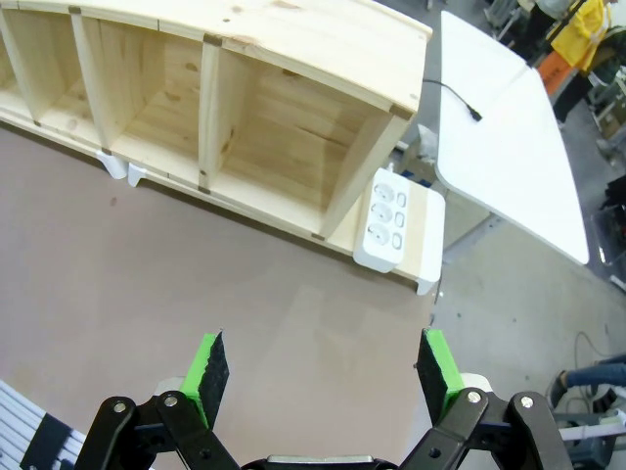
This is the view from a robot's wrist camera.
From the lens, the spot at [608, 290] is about 88.1 inches away.
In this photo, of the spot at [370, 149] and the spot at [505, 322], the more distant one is the spot at [505, 322].
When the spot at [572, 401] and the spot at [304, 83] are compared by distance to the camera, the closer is the spot at [304, 83].
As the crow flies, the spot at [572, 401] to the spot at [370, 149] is 90.0 inches.
